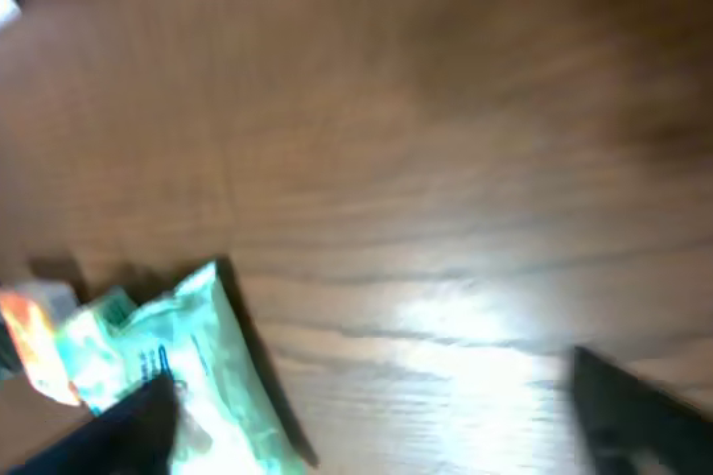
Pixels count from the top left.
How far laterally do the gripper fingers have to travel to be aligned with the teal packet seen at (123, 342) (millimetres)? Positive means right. -116
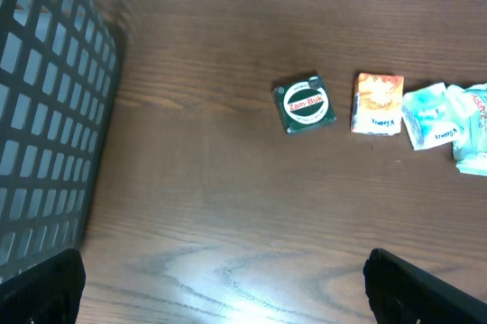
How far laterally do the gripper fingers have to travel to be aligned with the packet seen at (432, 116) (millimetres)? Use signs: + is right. 256
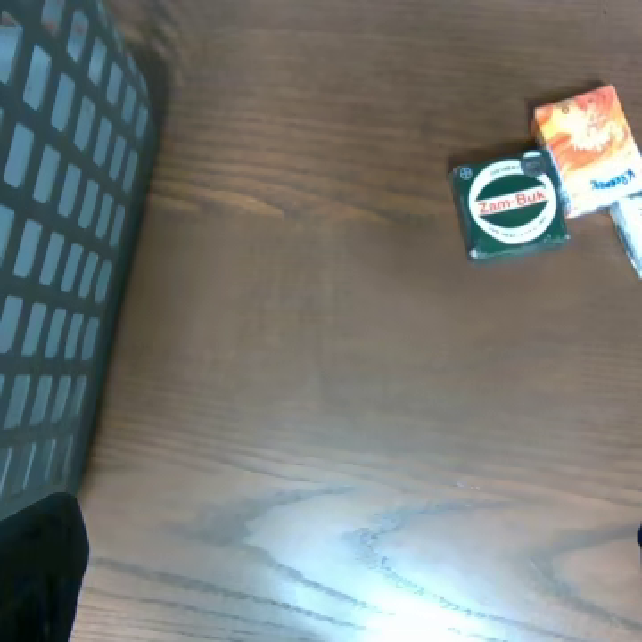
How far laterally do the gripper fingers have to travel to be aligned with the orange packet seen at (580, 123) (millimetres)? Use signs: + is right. 143
